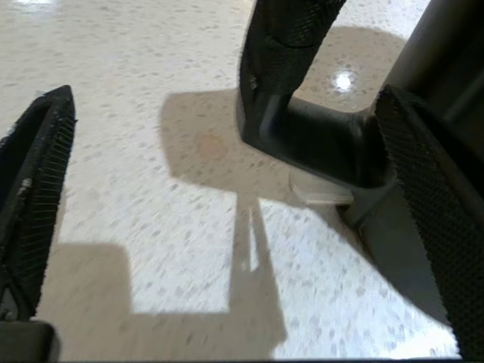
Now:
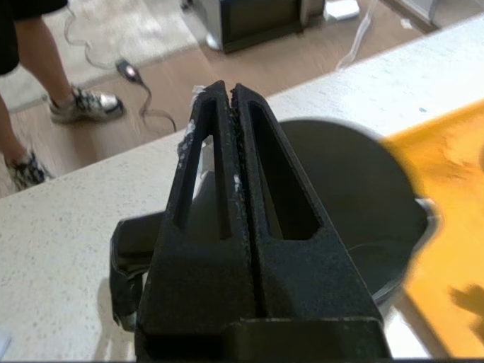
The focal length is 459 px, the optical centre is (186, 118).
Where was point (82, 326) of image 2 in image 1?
[134, 156]
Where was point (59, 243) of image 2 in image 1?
[101, 39]
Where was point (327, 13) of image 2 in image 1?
out of view
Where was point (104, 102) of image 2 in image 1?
out of view
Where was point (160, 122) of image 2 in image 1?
hidden
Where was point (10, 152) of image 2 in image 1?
hidden
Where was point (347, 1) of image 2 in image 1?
out of view
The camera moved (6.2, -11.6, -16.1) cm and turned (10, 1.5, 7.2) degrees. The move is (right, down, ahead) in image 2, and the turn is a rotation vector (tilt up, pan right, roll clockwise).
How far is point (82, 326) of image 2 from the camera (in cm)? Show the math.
Match in image 1: (134, 156)
Lens distortion: small
Corrected for the turn = (134, 156) rotated by (-10, -1.5, -7.2) degrees = (130, 246)
Disparity in y = 246 - 326 = -80 px
Pixels from centre = 246 - 118 = 128 px
Depth = (focal length * move down - pixels from centre * move ahead) / disparity = (459 * (-11.6) - 128 * (-16.1)) / (-80) = (-5324.4 - (-2060.8)) / (-80) = -3263.6 / (-80) = 40.8 cm
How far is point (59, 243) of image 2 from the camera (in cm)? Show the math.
Match in image 1: (101, 39)
Lens distortion: small
Corrected for the turn = (101, 39) rotated by (-10, -1.5, -7.2) degrees = (85, 131)
Disparity in y = 131 - 243 = -112 px
Pixels from centre = 131 - 118 = 13 px
Depth = (focal length * move down - pixels from centre * move ahead) / disparity = (459 * (-11.6) - 13 * (-16.1)) / (-112) = (-5324.4 - (-209.3)) / (-112) = -5115.1 / (-112) = 45.7 cm
